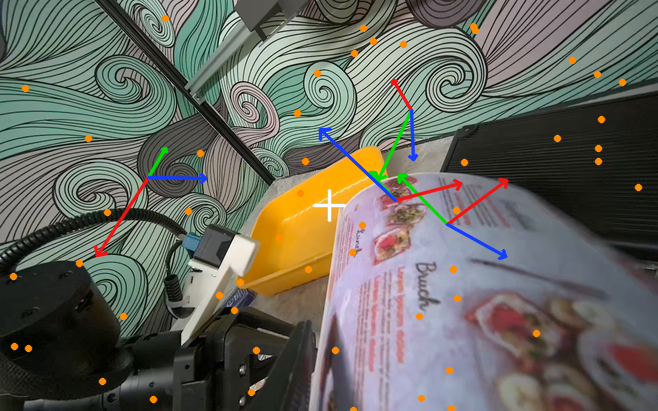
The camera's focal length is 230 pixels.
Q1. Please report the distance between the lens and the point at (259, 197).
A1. 940 mm

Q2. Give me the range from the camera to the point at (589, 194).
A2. 228 mm

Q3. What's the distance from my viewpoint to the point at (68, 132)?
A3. 544 mm

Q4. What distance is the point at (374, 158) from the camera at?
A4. 502 mm

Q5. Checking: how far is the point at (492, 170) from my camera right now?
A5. 308 mm

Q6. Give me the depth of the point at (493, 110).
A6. 475 mm

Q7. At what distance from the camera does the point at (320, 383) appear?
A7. 80 mm

